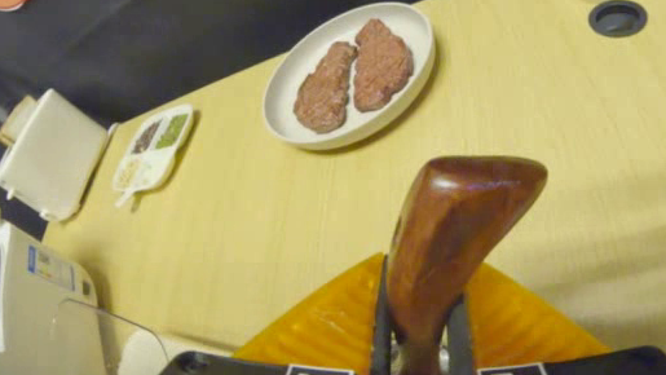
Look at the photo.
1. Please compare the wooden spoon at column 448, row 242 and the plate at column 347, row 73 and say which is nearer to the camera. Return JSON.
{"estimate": "wooden spoon"}
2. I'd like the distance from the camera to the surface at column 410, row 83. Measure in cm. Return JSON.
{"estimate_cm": 33.9}
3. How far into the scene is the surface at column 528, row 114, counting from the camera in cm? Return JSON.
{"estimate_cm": 28.2}
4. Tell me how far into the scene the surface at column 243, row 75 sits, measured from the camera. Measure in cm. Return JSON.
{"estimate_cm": 58.2}
